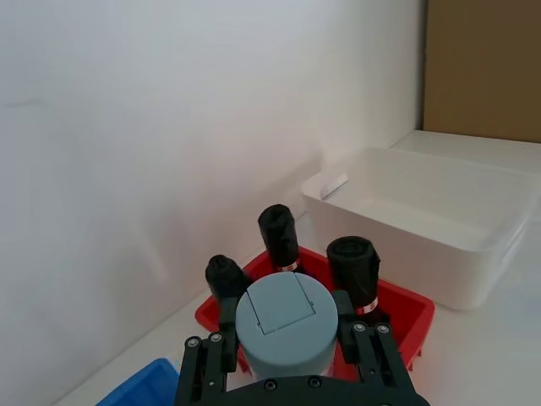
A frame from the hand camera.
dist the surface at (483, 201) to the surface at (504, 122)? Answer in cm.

36 cm

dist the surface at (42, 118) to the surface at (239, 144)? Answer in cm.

27 cm

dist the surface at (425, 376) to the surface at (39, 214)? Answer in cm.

47 cm

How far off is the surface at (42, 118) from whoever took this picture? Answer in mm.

349 mm

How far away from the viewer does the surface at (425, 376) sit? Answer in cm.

37 cm

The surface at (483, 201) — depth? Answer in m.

0.52 m

